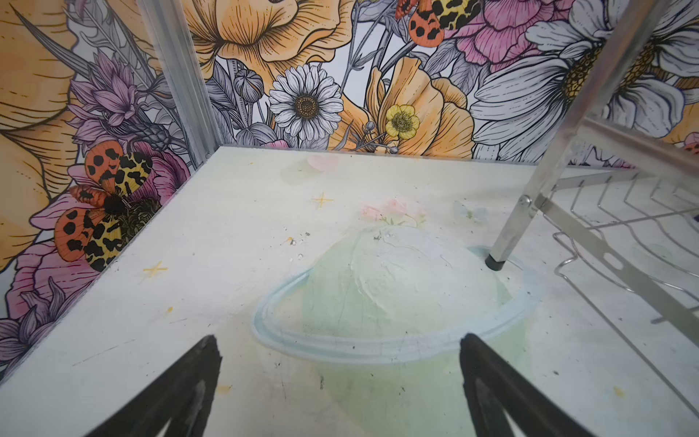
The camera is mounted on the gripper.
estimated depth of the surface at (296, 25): 13.6 inches
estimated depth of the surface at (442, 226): 11.7 inches
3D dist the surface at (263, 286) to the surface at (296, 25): 13.1 inches
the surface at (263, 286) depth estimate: 9.2 inches
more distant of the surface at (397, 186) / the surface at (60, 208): the surface at (397, 186)
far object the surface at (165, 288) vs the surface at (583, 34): the surface at (583, 34)
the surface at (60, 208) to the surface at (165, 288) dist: 4.9 inches
